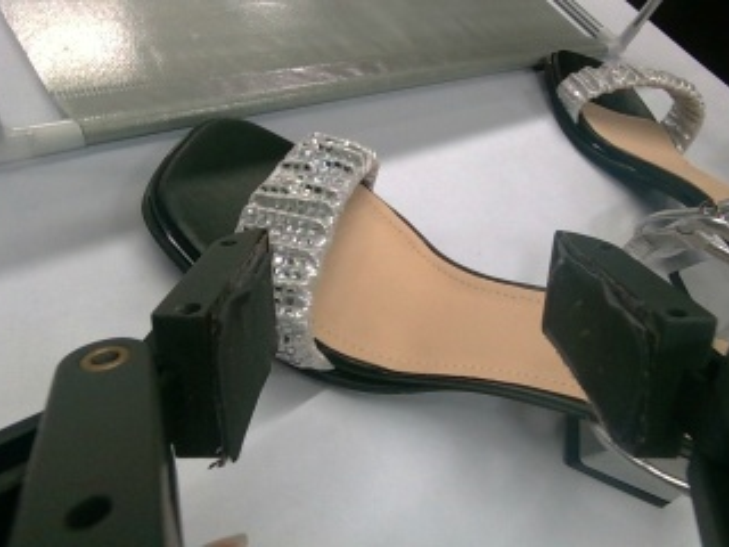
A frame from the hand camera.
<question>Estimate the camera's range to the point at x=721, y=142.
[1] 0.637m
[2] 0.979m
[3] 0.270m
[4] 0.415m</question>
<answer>[4] 0.415m</answer>
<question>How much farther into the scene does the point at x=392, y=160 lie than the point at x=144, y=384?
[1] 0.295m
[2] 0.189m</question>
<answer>[2] 0.189m</answer>
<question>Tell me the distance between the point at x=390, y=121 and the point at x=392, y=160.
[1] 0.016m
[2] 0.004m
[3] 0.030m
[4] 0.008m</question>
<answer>[3] 0.030m</answer>
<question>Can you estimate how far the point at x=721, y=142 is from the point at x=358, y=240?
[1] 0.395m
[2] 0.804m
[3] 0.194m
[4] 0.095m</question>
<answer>[1] 0.395m</answer>
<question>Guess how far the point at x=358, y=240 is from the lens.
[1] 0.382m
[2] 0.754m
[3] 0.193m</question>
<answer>[3] 0.193m</answer>
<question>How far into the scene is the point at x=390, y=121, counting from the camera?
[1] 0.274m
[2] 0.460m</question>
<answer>[1] 0.274m</answer>
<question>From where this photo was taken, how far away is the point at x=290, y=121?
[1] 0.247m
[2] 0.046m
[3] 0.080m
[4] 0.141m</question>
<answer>[1] 0.247m</answer>
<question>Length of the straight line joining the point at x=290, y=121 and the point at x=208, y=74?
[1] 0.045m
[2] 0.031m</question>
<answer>[1] 0.045m</answer>
